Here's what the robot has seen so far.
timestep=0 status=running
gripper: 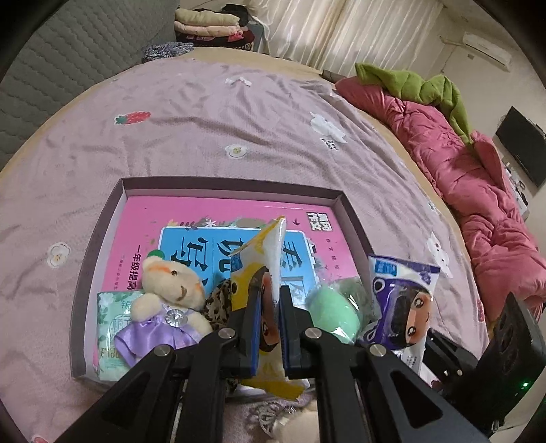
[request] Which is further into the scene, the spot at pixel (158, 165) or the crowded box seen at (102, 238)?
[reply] The spot at pixel (158, 165).
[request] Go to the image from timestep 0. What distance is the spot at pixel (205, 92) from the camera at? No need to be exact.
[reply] About 40 centimeters.
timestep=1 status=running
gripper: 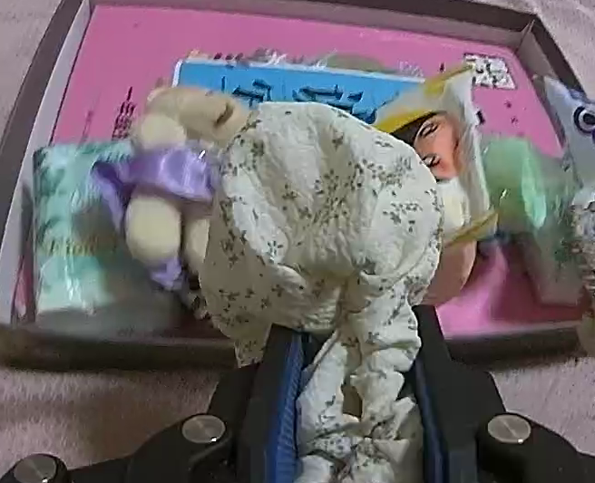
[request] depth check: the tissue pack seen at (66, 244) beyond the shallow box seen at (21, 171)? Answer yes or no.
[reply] No.
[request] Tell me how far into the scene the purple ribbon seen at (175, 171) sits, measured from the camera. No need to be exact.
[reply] About 18 centimeters.
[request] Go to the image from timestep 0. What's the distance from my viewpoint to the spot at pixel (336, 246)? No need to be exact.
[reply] About 26 centimeters.
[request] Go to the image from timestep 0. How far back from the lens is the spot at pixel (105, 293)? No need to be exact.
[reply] About 13 centimeters.
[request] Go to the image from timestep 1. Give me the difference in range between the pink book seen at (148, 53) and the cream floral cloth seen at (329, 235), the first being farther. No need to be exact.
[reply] About 19 centimeters.
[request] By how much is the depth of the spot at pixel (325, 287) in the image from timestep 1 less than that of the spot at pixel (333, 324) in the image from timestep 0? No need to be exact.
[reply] 3 centimeters.
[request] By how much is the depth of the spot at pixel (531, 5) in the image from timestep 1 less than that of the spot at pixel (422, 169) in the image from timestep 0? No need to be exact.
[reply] 20 centimeters.
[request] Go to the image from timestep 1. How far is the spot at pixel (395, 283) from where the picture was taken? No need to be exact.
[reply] About 10 centimeters.
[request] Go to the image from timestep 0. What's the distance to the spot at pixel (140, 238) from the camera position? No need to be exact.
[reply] About 20 centimeters.
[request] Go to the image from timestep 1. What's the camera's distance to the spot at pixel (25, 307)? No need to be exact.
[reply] About 20 centimeters.
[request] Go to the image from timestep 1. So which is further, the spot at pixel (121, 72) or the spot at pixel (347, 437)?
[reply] The spot at pixel (121, 72).
